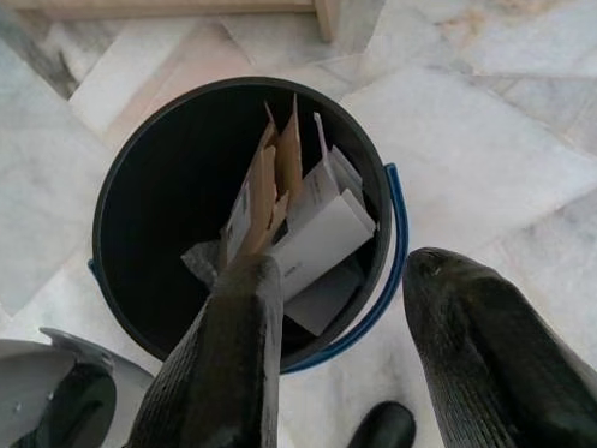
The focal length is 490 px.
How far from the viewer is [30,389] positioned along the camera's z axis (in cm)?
30.3

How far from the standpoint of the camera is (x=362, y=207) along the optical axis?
1.651 ft

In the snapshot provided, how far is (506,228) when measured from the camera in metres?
0.673

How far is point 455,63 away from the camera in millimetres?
729

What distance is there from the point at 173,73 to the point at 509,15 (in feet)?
1.749

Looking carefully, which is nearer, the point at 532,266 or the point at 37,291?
the point at 532,266

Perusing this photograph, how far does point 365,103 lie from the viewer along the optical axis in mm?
746

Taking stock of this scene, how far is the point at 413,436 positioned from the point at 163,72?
689 mm

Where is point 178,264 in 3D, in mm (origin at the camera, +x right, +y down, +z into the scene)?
(-148, 50, 595)

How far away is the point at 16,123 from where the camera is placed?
884 mm

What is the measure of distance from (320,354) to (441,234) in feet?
0.999

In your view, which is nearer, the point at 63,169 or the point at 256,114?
the point at 256,114

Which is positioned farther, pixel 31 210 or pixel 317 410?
pixel 31 210

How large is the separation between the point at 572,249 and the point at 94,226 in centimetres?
59.3

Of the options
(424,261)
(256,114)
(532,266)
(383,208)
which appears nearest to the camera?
(424,261)

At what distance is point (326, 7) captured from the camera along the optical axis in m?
0.747

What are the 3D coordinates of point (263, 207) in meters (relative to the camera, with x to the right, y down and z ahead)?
(-0.037, -0.017, 0.511)

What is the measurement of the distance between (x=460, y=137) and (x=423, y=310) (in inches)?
26.38

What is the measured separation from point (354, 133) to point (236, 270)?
0.401 metres

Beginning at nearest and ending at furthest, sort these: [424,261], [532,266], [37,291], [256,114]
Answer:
1. [424,261]
2. [256,114]
3. [532,266]
4. [37,291]

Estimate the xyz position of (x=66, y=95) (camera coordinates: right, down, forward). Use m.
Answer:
(-0.413, -0.228, 0.869)

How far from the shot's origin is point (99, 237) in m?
0.463

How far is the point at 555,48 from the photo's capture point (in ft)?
2.310
